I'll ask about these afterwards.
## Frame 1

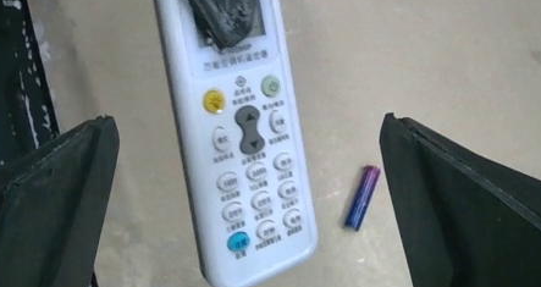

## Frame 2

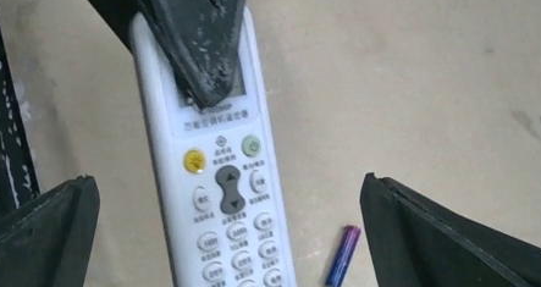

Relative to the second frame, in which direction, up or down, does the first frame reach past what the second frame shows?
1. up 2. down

2. down

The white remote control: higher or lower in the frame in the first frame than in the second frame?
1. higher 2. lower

1. higher

